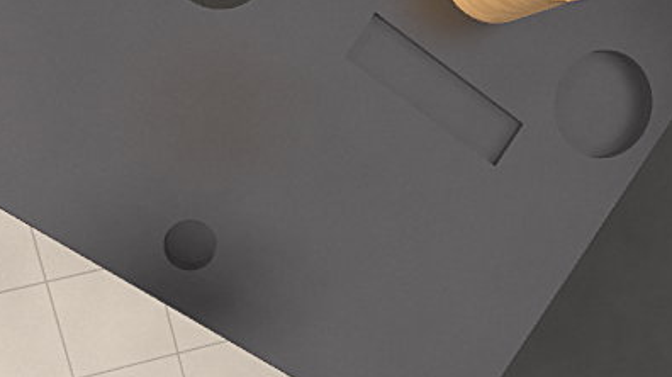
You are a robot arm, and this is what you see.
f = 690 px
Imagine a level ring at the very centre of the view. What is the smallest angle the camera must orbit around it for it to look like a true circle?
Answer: Around 11°
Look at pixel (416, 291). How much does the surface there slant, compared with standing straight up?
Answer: Around 90°
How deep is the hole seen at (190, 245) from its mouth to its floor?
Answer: Around 10 mm
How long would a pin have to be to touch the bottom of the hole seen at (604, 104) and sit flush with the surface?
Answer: Around 6 mm
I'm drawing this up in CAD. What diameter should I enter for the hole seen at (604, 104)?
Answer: Around 32 mm
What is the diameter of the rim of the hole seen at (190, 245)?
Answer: Around 14 mm
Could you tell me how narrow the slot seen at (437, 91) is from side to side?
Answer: Around 15 mm
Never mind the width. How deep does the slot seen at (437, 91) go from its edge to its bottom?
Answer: Around 3 mm
